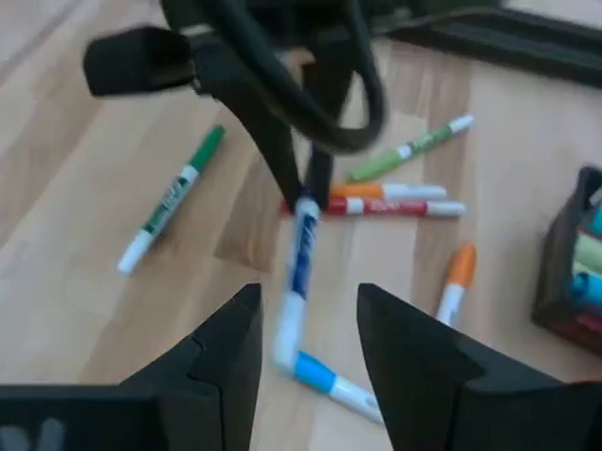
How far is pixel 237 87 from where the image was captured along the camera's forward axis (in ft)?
0.582

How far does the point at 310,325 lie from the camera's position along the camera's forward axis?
252 millimetres

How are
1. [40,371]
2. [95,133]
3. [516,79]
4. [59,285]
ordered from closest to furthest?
[40,371] < [59,285] < [95,133] < [516,79]

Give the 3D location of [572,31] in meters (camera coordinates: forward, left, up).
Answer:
(0.432, -0.275, 0.197)

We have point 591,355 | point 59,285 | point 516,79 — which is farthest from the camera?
point 516,79

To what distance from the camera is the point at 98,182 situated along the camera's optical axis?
28.3cm

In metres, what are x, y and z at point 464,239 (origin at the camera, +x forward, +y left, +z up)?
(0.302, -0.117, -0.010)

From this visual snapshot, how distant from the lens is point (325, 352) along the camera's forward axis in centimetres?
24.4

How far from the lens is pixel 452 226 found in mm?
307

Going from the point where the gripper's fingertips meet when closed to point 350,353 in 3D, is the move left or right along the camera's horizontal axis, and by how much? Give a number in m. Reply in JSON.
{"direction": "right", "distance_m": 0.027}

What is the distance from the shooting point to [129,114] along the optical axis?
32.0 cm

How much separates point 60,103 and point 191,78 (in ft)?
0.561

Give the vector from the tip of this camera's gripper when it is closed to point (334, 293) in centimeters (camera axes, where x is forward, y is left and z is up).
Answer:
(15.5, -1.9, -2.5)

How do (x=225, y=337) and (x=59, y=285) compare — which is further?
(x=59, y=285)

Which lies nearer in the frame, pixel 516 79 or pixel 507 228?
pixel 507 228

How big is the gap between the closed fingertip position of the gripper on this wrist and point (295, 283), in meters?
0.058

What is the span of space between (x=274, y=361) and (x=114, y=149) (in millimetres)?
197

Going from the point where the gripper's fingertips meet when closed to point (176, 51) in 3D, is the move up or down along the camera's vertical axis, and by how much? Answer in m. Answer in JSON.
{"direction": "up", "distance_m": 0.105}

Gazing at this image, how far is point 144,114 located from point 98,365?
198 millimetres

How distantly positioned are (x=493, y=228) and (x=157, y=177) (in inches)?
9.89

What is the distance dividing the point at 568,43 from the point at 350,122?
26.7 centimetres

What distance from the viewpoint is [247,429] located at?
0.263ft

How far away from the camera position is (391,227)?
29.8 centimetres

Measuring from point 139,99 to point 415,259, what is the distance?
25.3cm

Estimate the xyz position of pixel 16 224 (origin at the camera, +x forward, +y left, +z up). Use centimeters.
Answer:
(25.6, 19.0, 0.0)

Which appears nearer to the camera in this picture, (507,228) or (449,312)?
(449,312)

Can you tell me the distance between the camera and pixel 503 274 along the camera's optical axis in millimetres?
291
